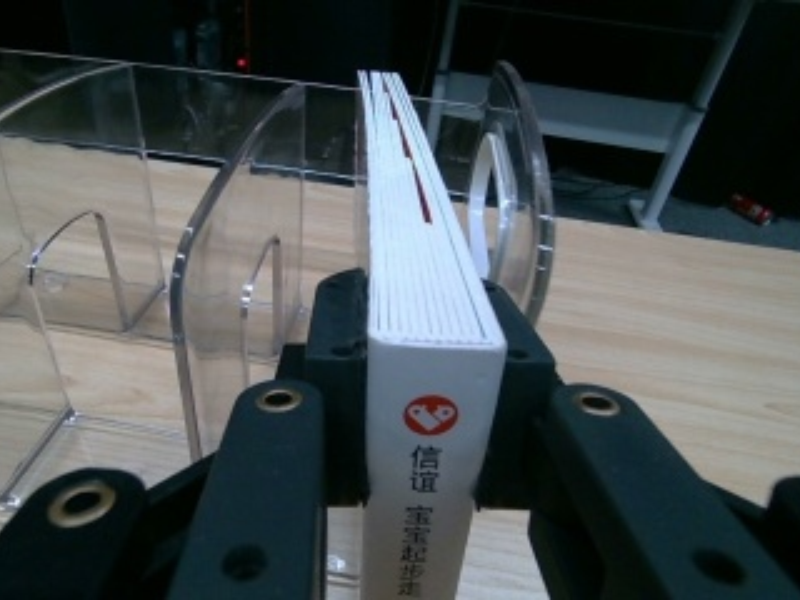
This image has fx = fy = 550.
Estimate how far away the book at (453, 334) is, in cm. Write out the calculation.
Actual span ≈ 1.7 cm
Edges: (369, 335), (502, 334)
Apparent span = √((502 - 369)² + (335 - 334)²) = 133 px
Depth = focal length · actual span / apparent span = 550 · 1.7 / 133 = 7.0 cm
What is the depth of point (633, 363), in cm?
29.1
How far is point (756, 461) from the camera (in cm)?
24.5
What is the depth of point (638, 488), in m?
0.057
